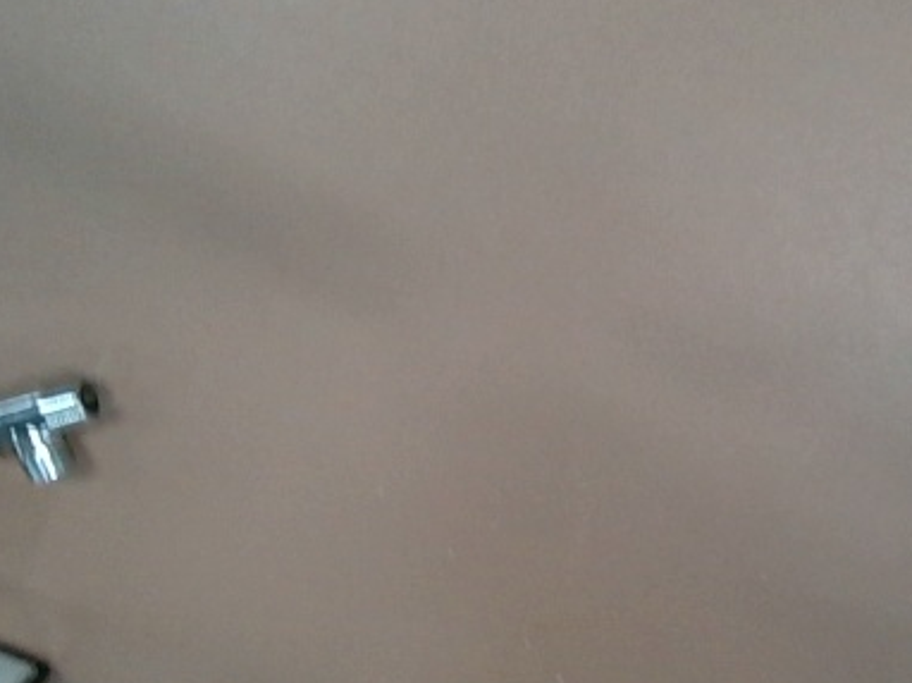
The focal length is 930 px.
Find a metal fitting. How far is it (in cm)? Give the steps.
Pixel: (22, 426)
Edge pixels: (17, 394), (32, 478)
Size in the image = sqrt((32 - 17)^2 + (478 - 394)^2) = 85 px
True size ≈ 3.6 cm
Distance from the camera = focal length * true size / size in the image = 930 * 3.6 / 85 = 39.4 cm
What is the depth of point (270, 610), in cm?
43.0
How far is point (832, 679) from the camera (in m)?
0.46
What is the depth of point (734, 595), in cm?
43.9
